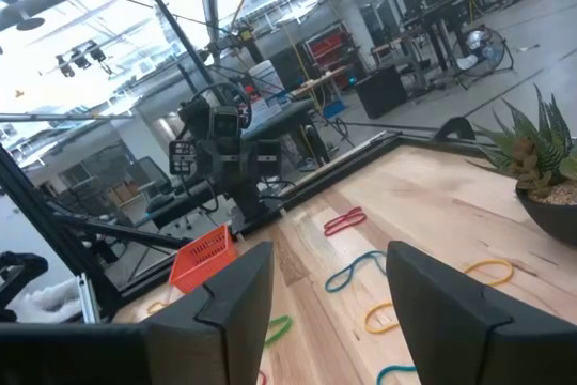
- Say whether the arm needs to shift left or right to align with the potted plant.
- right
- What's the distance to the potted plant from the camera position, in inches?
- about 10.7 in
